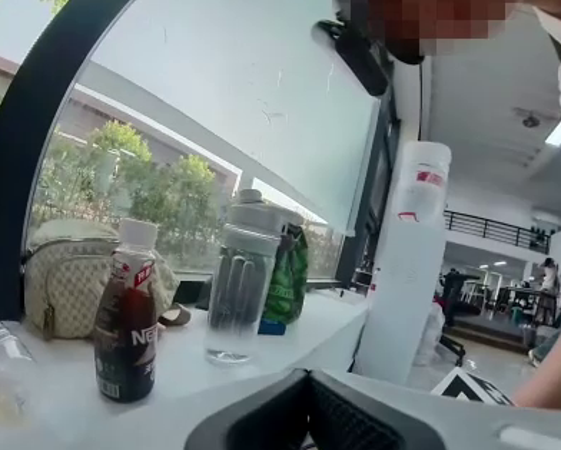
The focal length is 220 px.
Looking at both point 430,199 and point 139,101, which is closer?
point 139,101

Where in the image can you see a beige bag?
(63, 277)

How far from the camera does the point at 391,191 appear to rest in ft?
8.480

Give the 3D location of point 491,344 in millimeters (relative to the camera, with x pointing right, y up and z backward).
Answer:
(3032, -1600, -1929)

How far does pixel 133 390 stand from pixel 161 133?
48.8cm

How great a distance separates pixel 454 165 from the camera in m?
3.766

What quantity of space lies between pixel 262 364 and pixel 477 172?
552.1 centimetres

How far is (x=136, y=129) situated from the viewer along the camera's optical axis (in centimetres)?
41.1

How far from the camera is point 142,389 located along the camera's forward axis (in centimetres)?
15.0

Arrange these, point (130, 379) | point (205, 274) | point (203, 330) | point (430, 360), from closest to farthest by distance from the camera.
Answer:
point (130, 379), point (203, 330), point (205, 274), point (430, 360)

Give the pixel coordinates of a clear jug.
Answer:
[236,283]

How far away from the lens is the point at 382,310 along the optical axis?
943 millimetres

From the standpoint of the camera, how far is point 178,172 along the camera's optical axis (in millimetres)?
512

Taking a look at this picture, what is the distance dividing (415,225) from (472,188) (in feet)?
17.292

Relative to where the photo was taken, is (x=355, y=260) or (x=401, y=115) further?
(x=401, y=115)

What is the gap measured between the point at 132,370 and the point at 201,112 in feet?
1.790

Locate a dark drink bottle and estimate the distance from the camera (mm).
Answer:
[126, 334], 146 mm

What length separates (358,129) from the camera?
4.848ft

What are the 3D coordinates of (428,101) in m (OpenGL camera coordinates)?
(1.855, 1.710, -2.332)

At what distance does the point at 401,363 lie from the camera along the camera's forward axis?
2.822 ft
